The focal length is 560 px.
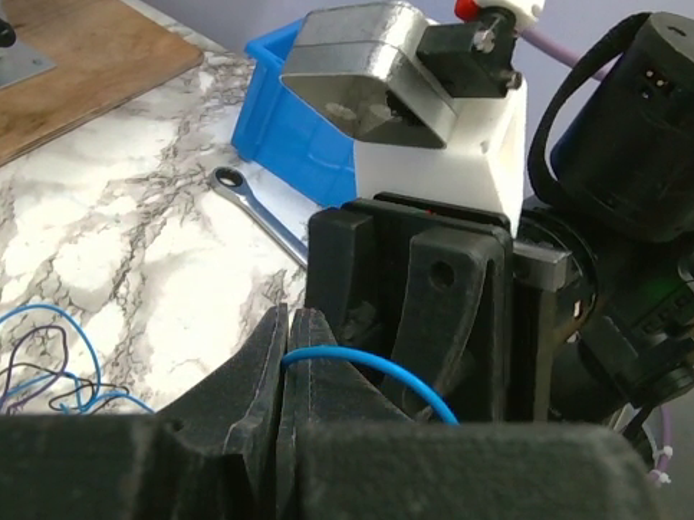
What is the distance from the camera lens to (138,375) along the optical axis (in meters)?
0.361

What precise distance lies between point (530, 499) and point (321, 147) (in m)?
0.505

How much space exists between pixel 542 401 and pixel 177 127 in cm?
47.0

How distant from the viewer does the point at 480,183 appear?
6.44 inches

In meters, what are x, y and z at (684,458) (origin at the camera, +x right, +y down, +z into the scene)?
(0.316, 0.187, 0.540)

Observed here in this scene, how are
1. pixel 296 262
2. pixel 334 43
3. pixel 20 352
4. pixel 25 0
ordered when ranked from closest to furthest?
pixel 334 43
pixel 20 352
pixel 296 262
pixel 25 0

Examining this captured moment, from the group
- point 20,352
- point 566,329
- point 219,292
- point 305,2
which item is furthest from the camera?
point 305,2

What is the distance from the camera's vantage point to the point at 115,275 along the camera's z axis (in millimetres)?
404

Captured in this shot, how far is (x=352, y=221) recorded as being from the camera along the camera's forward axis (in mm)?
172

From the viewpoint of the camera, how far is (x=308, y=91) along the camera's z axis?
16.0 centimetres

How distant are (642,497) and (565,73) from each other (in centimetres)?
68.1

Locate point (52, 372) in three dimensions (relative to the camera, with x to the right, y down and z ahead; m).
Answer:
(-0.180, 0.069, 0.335)

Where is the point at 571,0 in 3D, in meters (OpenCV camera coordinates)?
(0.233, -0.271, 0.591)

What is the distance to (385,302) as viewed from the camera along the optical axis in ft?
0.593

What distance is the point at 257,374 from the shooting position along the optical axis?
96 mm

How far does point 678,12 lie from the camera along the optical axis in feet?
1.861

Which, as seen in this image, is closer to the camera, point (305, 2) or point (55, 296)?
point (55, 296)

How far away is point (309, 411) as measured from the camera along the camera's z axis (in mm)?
80

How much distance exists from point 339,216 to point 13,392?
0.257 meters

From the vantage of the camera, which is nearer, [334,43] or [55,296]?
[334,43]

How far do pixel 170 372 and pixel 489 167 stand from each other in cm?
28.4

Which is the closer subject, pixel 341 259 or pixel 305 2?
pixel 341 259

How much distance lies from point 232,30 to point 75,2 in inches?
7.41
